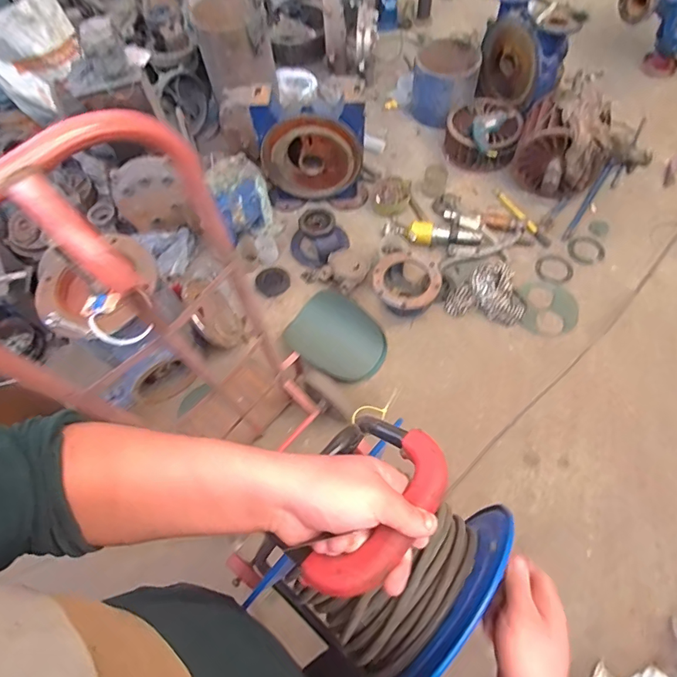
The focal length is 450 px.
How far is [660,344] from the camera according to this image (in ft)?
5.276

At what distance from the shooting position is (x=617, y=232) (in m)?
1.875

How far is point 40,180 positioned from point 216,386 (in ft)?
3.777

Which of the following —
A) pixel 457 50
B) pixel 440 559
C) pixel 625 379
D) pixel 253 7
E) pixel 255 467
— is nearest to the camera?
pixel 255 467

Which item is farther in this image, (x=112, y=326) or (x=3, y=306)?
(x=3, y=306)

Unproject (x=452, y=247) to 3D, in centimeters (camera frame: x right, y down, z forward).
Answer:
(46.1, -36.8, 183.5)

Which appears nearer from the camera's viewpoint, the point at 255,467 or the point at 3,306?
the point at 255,467

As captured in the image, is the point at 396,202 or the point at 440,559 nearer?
the point at 440,559

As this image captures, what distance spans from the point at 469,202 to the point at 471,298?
0.502 metres

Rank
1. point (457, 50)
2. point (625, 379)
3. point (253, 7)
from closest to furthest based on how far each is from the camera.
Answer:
point (625, 379), point (253, 7), point (457, 50)

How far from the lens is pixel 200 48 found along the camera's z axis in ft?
6.994

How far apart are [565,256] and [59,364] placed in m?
2.077

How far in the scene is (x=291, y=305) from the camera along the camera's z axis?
5.902 feet

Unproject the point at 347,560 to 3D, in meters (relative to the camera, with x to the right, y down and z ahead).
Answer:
(0.007, 0.178, 0.361)

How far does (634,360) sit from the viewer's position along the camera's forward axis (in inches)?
62.81

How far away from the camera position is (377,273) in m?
1.692

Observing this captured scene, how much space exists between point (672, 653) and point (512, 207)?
158.6 cm

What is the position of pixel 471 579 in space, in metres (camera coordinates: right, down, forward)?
(0.142, 0.257, 0.482)

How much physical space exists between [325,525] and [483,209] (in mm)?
1854

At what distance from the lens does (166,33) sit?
2065 mm

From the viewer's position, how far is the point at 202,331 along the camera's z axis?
154.0 centimetres

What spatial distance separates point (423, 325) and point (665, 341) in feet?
2.799

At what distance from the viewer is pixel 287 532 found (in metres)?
0.353
